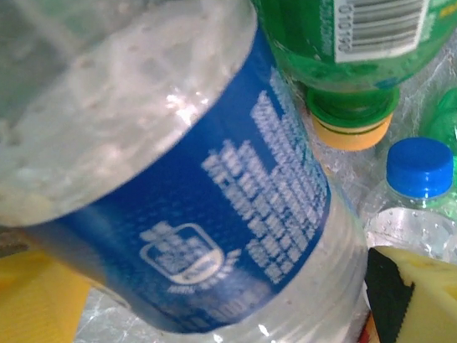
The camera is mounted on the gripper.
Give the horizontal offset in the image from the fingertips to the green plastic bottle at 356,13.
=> Right: 2.4 centimeters.
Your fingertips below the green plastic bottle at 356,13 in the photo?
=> Yes.
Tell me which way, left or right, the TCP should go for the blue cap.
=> Right.
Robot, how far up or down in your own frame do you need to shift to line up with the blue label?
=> Up: 3.9 centimeters.
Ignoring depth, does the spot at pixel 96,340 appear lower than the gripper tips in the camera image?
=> Yes.
